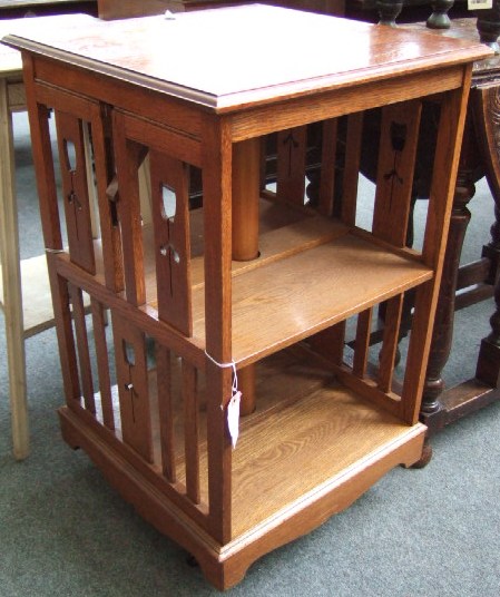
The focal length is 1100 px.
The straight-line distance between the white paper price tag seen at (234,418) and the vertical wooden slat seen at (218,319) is 18 centimeters.
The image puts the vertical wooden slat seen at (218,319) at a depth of 166 centimeters.
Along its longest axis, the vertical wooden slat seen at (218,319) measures 63 centimeters.
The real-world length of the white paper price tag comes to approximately 9 centimeters.
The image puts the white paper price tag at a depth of 174 centimeters.
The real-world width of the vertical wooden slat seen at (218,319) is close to 3 centimeters.
